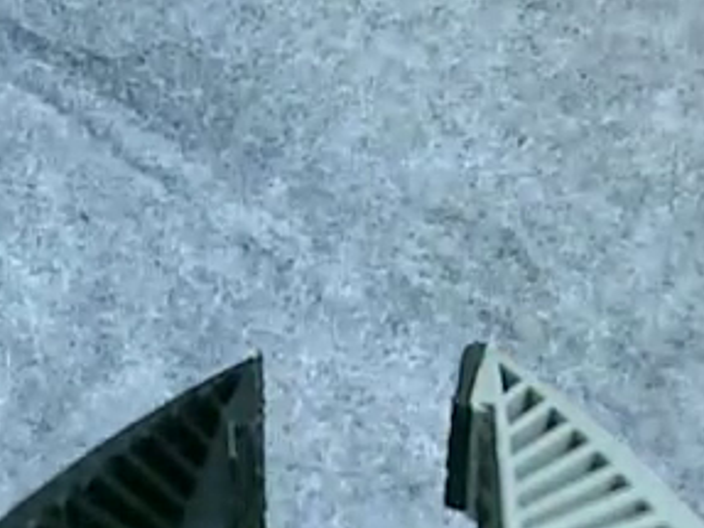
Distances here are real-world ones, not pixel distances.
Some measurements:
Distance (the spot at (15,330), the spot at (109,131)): 3.1 cm.
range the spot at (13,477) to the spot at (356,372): 4.9 cm.
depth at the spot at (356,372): 15.9 cm.
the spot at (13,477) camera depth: 15.0 cm.
